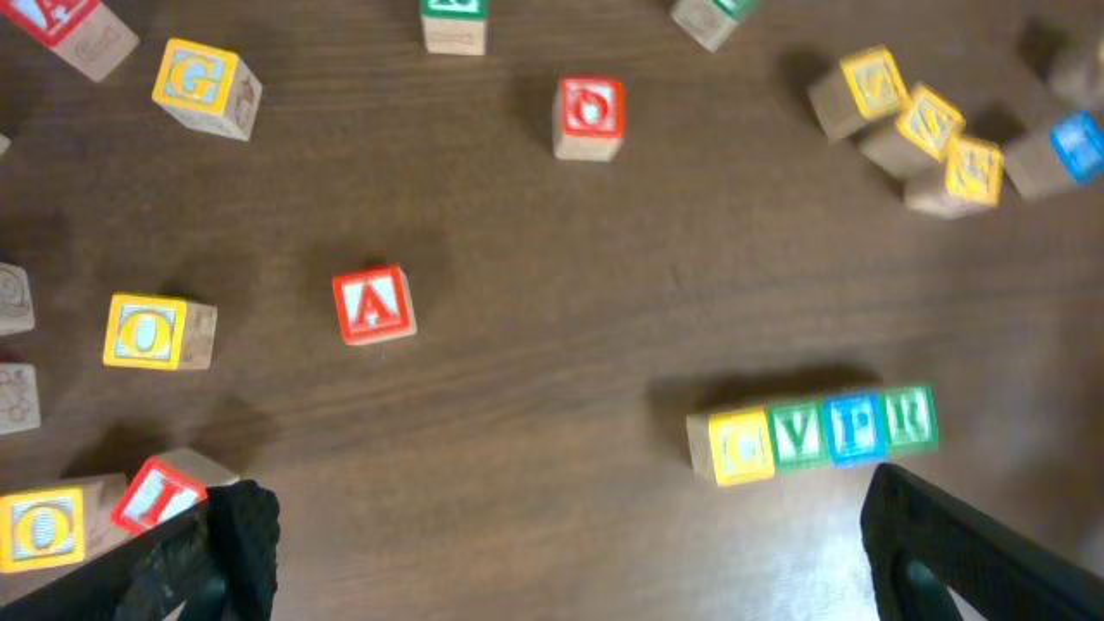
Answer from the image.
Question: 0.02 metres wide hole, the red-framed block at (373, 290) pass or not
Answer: No.

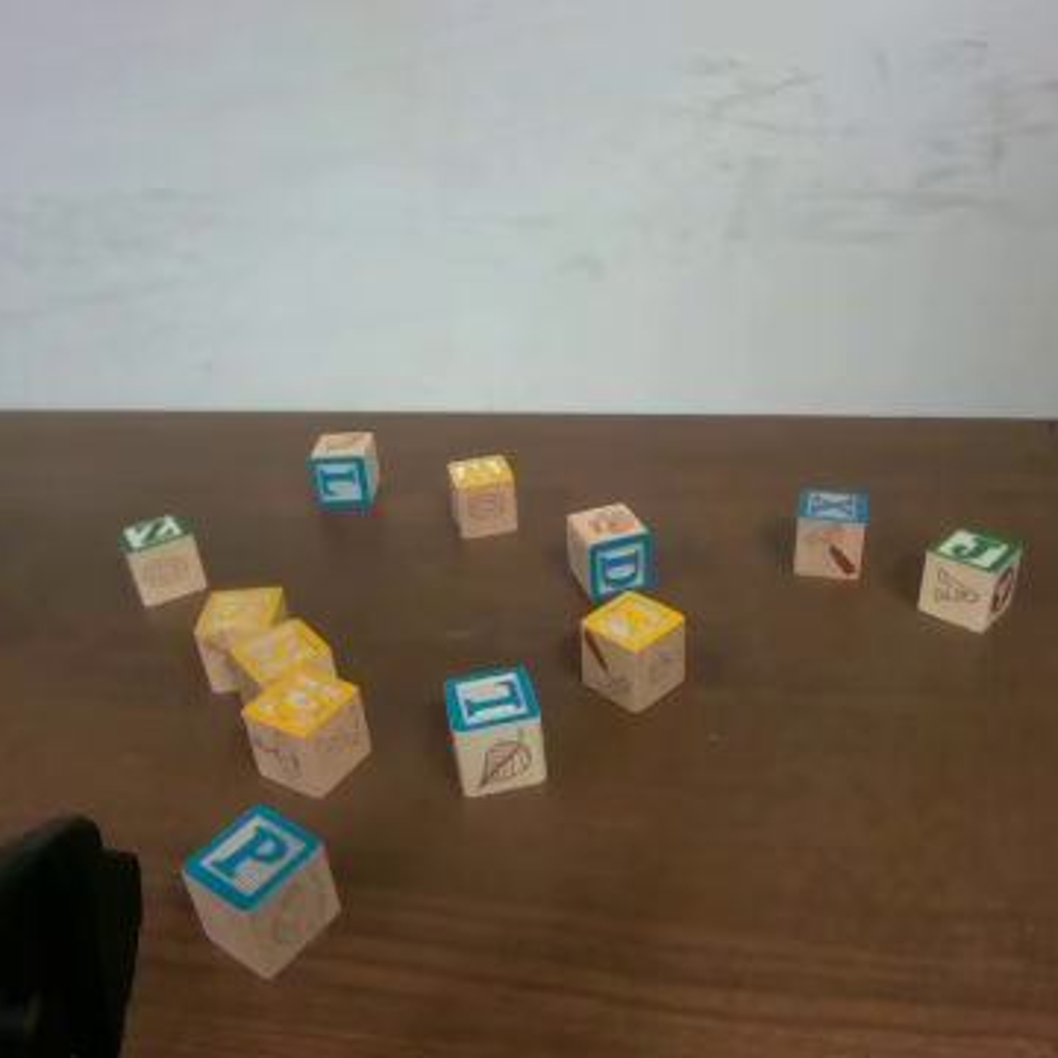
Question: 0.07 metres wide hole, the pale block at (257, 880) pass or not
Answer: Yes.

